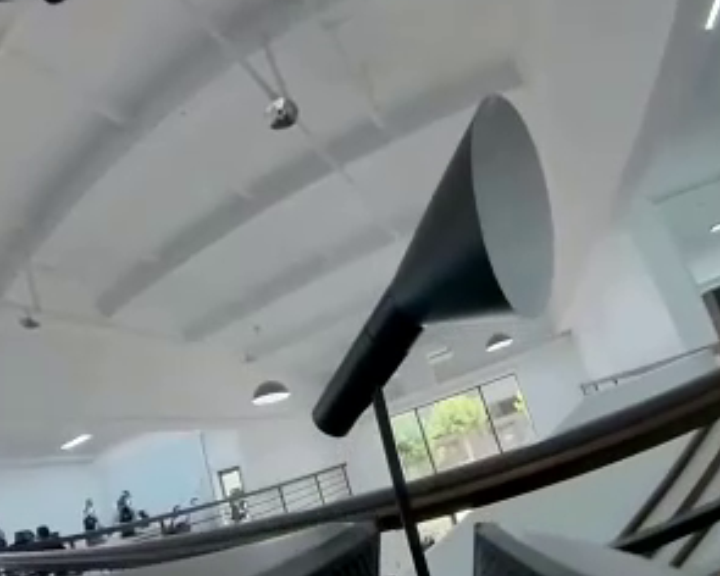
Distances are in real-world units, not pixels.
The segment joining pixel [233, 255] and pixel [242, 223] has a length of 0.80 m.
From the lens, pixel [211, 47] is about 2.35 m away.
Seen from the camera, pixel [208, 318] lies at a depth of 5.51 m.
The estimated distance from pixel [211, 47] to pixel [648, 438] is 3.08 m.
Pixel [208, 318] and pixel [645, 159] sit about 5.59 m from each other.
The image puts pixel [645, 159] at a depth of 1.93 m.
